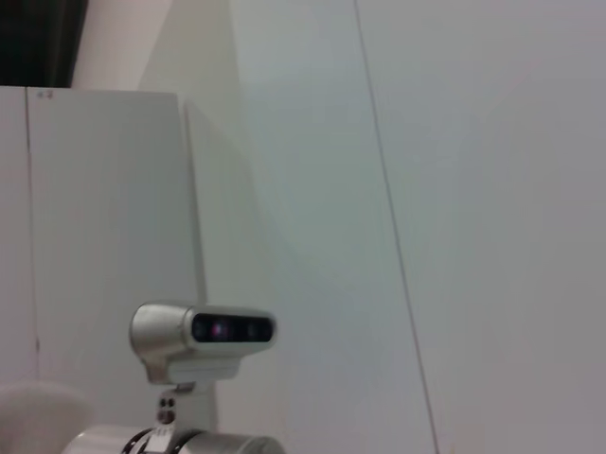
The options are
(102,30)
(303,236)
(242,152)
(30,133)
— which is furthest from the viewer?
(102,30)

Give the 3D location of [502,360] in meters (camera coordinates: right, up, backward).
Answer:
(0.183, -0.125, -0.549)

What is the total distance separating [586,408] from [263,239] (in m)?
0.65

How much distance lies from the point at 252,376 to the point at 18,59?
4056 mm

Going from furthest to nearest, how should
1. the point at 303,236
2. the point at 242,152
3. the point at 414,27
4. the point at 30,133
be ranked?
the point at 30,133, the point at 242,152, the point at 303,236, the point at 414,27

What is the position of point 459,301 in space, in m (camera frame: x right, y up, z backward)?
(0.156, -0.075, -0.596)

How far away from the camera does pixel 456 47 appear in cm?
58.4

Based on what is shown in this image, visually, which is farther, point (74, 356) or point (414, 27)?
point (74, 356)

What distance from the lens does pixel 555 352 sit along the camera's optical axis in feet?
1.63

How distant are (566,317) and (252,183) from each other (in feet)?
2.26

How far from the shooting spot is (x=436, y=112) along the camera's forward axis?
616 millimetres

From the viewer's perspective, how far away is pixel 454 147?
0.59m

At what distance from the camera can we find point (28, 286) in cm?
126.4

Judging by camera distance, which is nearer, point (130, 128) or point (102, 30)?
point (130, 128)

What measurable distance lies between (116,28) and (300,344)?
1.96 m

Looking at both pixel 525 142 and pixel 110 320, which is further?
pixel 110 320

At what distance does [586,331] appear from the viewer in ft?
1.54

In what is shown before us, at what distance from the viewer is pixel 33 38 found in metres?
4.10

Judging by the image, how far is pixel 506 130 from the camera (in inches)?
21.04

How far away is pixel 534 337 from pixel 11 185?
121.1 centimetres

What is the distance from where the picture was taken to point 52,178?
4.475 feet

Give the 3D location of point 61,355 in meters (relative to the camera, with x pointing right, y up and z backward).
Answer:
(-0.533, -0.271, -1.243)

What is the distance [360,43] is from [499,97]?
25.4 centimetres
